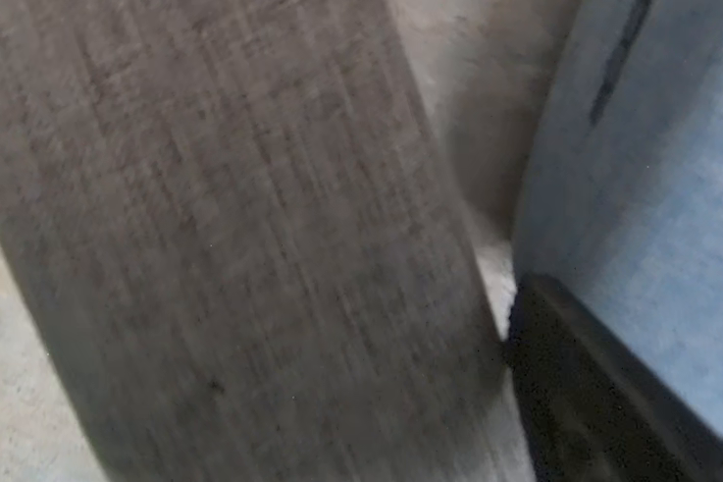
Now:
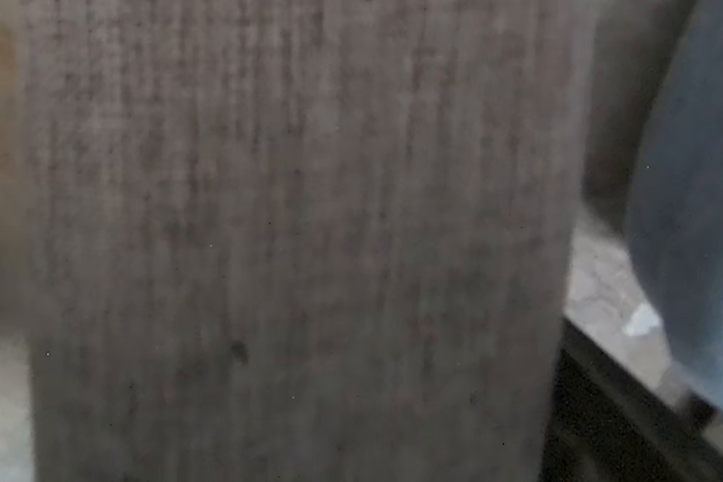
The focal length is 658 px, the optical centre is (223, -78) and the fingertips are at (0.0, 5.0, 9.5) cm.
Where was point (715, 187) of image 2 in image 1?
[556, 247]
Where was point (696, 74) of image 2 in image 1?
[549, 144]
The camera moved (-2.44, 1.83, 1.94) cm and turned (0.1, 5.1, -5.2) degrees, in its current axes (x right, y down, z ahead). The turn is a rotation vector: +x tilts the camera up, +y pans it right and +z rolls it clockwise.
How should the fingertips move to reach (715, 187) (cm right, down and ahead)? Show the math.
In image 1: (556, 247)
Lens distortion: small
Corrected for the turn = (556, 247) rotated by (-0.1, -5.1, 5.2) degrees = (457, 261)
Parallax in x = 457 - 715 = -258 px
Pixels from centre = 457 - 223 = 234 px
Depth = (focal length * move right - pixels from centre * move ahead) / parallax = (658 * (-2.44) - 234 * 1.94) / (-258) = (-1605.52 - 453.96) / (-258) = -2059.48 / (-258) = 8.0 cm
Right of the camera ~ 6.0 cm
Down from the camera ~ 3.0 cm
From the fingertips = (right, down, depth) - fingertips = (6.0, 3.0, 8.0) - (0.0, 5.0, 9.5) = (6.0, -2.0, -1.5) cm
Between the fingers? no
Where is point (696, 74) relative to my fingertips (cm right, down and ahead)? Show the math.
In image 1: (549, 144)
Lens distortion: small
Corrected for the turn = (549, 144) rotated by (-0.1, -5.1, 5.2) degrees = (459, 162)
Parallax in x = 459 - 696 = -237 px
Pixels from centre = 459 - 223 = 236 px
Depth = (focal length * move right - pixels from centre * move ahead) / parallax = (658 * (-2.44) - 236 * 1.94) / (-237) = (-1605.52 - 457.84) / (-237) = -2063.36 / (-237) = 8.7 cm
Right of the camera = (x - centre x) * depth / focal length = (696 - 223) * 8.7 / 658 = 6.3 cm
Down from the camera = (y - centre y) * depth / focal length = (74 - (-78)) * 8.7 / 658 = 2.0 cm
From the fingertips = (right, down, depth) - fingertips = (6.3, 2.0, 8.7) - (0.0, 5.0, 9.5) = (6.3, -3.0, -0.8) cm
Between the fingers? no
